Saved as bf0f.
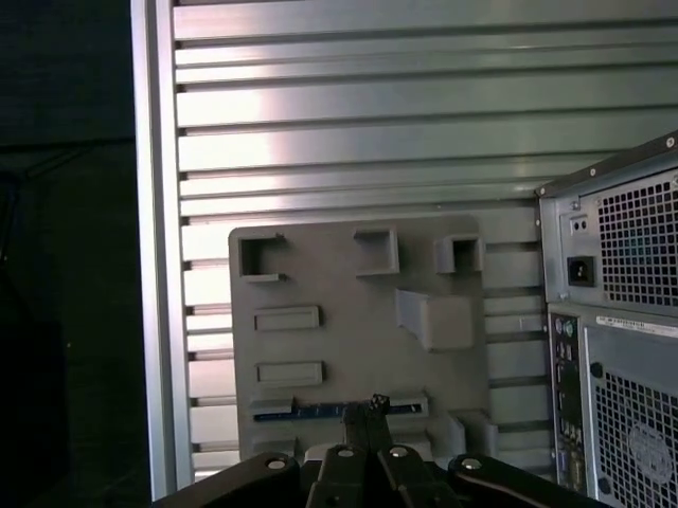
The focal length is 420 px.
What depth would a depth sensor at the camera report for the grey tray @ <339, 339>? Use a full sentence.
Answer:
From where the picture was taken, the grey tray @ <339, 339> is about 361 mm away.
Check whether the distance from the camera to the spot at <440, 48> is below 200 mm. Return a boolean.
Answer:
False
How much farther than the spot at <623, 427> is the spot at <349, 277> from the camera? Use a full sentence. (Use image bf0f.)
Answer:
The additional distance from the camera to the spot at <349, 277>, beyond the spot at <623, 427>, is 88 mm.
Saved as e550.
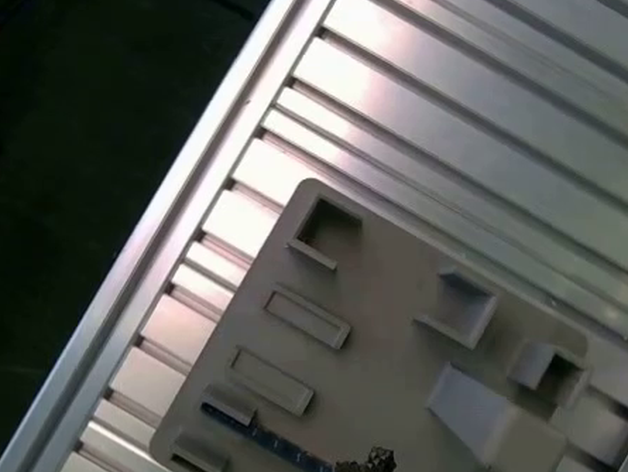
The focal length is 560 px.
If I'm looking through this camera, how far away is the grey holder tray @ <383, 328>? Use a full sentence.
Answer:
The range from the camera to the grey holder tray @ <383, 328> is 358 mm.
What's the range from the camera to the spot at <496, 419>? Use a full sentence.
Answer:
The estimated depth of the spot at <496, 419> from the camera is 226 mm.
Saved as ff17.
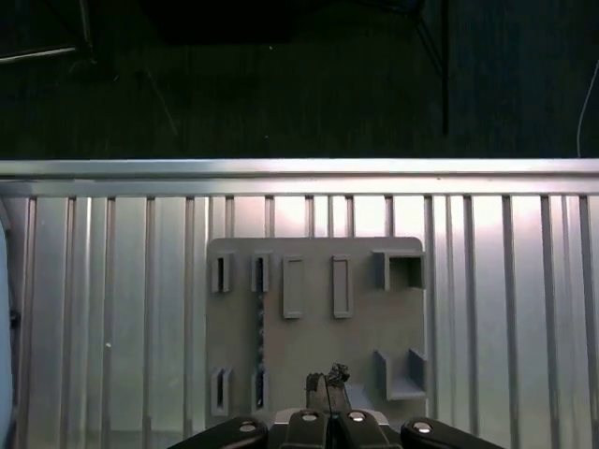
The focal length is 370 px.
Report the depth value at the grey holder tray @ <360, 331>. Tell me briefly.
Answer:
The grey holder tray @ <360, 331> sits 356 mm from the camera.
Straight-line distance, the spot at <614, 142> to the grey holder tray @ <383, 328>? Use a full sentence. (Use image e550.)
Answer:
The estimated distance from the grey holder tray @ <383, 328> to the spot at <614, 142> is 201 mm.
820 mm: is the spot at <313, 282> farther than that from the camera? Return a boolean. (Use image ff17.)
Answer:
False
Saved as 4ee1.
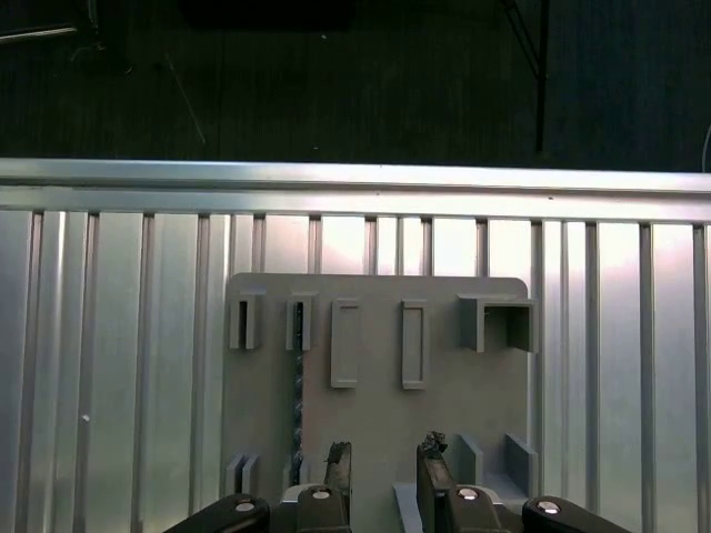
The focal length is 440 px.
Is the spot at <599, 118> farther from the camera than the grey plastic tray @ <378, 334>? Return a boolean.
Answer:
True
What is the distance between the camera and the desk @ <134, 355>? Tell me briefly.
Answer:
The desk @ <134, 355> sits 306 mm from the camera.
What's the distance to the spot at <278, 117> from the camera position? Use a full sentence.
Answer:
The spot at <278, 117> lies at roughly 1140 mm from the camera.
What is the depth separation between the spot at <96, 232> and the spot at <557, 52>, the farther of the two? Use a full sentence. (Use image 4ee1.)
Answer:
With the spot at <96, 232> set to zero depth, the spot at <557, 52> sits at 860 mm.
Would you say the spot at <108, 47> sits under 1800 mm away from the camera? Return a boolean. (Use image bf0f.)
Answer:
True
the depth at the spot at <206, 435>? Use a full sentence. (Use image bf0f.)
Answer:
The spot at <206, 435> has a depth from the camera of 364 mm.
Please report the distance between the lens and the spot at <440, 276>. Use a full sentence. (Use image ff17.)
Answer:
Seen from the camera, the spot at <440, 276> lies at a depth of 367 mm.
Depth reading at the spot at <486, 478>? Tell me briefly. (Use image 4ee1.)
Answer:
The spot at <486, 478> is at a depth of 291 mm.
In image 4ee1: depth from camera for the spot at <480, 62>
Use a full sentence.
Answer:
The camera sees the spot at <480, 62> at a depth of 1162 mm.
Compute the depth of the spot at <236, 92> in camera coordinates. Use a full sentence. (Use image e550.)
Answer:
The camera is separated from the spot at <236, 92> by 381 mm.
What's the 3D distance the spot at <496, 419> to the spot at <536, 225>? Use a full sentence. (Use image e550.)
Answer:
Taking depth into account, the spot at <496, 419> and the spot at <536, 225> are 183 mm apart.
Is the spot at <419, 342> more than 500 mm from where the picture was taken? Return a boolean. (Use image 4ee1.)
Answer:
False
